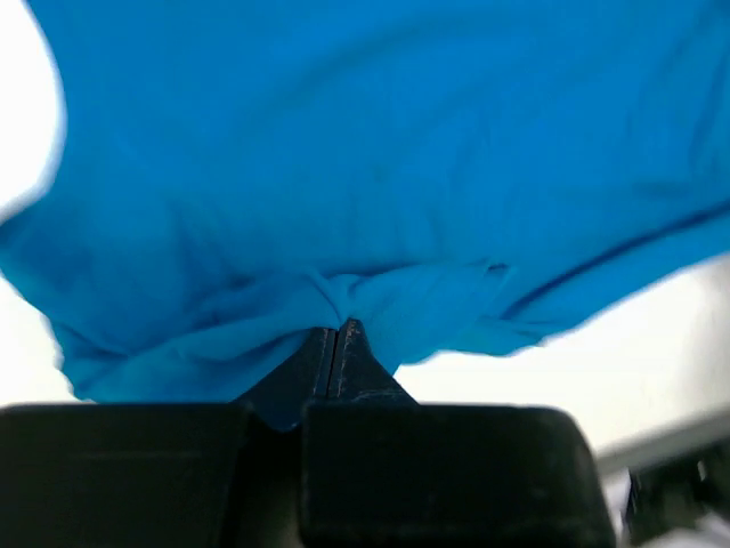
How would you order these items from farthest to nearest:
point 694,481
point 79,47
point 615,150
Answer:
point 694,481 → point 615,150 → point 79,47

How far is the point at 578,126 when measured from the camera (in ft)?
1.006

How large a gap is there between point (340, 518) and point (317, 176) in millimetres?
240

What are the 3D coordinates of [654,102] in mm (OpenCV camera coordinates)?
(217, -128, 323)

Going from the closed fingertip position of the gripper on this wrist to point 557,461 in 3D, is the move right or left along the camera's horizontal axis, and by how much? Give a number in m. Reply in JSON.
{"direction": "right", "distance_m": 0.020}

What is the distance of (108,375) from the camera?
0.238 meters

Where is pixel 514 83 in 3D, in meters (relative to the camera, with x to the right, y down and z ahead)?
(0.101, -0.124, 0.283)

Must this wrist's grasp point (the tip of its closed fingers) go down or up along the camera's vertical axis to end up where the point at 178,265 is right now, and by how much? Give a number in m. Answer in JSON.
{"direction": "up", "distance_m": 0.024}

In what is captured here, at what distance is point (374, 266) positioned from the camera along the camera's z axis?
0.279m

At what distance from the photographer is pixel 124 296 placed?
242 millimetres

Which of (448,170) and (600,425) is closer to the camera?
(448,170)

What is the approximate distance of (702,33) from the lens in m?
0.324

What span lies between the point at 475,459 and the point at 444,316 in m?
0.252

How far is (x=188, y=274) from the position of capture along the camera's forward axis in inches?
9.85

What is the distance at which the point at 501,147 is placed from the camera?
28.9cm

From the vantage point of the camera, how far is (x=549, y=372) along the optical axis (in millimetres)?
365

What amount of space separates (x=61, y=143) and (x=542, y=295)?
0.988 feet

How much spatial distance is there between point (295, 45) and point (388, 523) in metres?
0.250

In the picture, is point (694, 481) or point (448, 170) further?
point (694, 481)

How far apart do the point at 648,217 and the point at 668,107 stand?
81 millimetres

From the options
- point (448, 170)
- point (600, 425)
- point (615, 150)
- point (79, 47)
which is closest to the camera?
point (79, 47)

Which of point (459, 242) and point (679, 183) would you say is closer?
point (459, 242)

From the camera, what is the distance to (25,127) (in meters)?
0.211

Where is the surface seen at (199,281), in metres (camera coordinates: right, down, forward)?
(-0.089, 0.002, 0.253)

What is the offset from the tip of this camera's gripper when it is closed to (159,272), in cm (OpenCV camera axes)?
(-10.3, -2.0, 9.5)

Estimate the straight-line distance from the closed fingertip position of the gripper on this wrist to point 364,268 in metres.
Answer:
0.131

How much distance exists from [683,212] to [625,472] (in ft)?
0.813
